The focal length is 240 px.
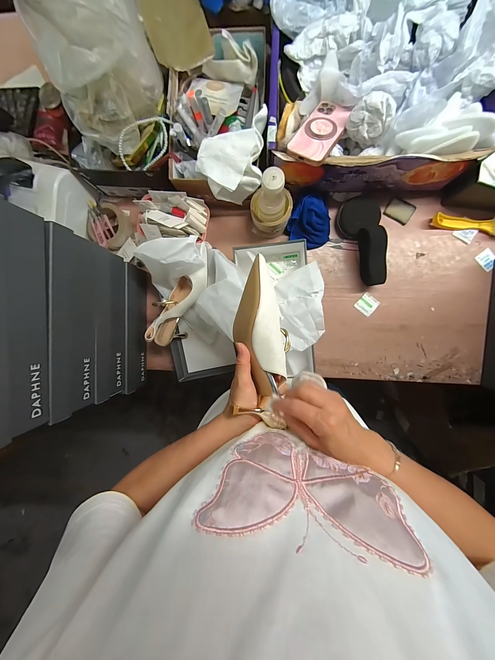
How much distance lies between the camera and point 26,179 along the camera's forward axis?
19.47 inches

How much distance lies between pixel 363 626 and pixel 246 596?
0.246 feet

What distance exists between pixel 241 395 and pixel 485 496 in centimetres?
104.1

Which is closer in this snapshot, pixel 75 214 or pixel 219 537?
pixel 219 537

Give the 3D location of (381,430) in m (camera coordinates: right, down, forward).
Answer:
(0.723, 0.540, 1.297)

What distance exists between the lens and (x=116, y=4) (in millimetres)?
375

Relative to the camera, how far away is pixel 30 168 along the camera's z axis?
498 millimetres

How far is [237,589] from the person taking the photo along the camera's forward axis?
16.6cm

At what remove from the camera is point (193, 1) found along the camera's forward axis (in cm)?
46.7

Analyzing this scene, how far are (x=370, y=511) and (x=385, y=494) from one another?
0.027 metres

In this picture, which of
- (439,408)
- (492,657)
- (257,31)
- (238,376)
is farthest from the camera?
(439,408)

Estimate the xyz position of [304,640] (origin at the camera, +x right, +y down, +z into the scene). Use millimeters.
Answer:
(35, 190, 147)

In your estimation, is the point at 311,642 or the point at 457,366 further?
the point at 457,366

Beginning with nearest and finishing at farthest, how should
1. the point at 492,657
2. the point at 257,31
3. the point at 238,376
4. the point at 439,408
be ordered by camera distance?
the point at 492,657, the point at 238,376, the point at 257,31, the point at 439,408

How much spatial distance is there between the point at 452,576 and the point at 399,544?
39 millimetres

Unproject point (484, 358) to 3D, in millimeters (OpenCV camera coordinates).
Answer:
(545, 65, 554)

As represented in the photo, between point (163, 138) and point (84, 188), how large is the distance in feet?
0.786

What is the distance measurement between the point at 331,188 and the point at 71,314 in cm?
58.5

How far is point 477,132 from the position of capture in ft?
1.277

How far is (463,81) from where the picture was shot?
1.264 feet

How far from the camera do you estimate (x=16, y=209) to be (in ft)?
0.994

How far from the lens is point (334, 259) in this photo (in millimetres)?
584
